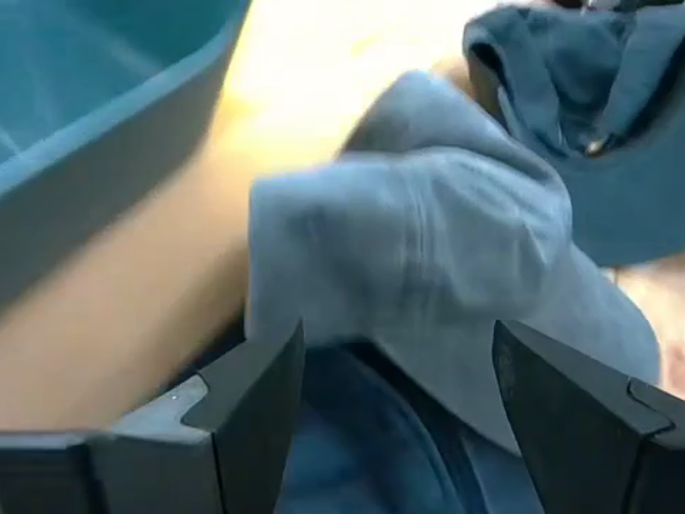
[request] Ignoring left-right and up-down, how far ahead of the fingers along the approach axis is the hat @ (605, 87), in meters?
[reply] 0.303 m
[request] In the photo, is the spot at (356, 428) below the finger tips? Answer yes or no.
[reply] yes
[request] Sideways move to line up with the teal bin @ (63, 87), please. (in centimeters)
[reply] left: 16.2 cm
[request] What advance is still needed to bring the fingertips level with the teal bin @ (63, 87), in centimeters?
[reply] 14.7 cm
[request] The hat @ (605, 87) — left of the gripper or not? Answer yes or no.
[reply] no
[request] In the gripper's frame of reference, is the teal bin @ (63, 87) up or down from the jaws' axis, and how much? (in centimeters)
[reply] up: 5.9 cm
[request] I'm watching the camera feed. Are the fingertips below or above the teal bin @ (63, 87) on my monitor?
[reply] below
